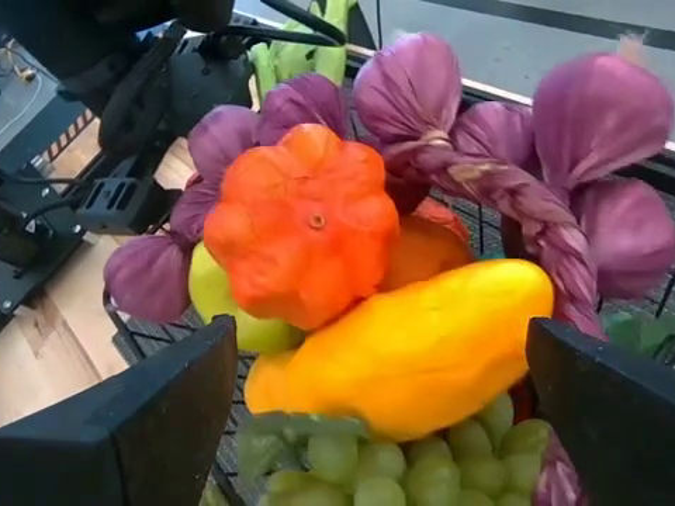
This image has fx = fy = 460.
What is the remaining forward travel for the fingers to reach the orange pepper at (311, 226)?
Around 0.052 meters
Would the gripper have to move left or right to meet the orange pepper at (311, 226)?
Left
